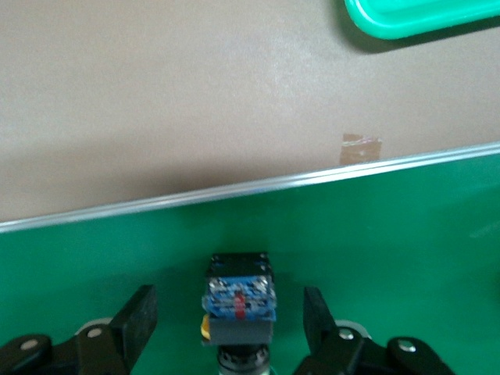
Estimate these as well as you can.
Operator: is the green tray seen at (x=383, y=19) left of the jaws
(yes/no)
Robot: No.
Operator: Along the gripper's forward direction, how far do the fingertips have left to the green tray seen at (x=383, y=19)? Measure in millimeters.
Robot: 42 mm.
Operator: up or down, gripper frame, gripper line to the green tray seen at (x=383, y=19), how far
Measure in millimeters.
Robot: Moving 162 mm up aligns it.
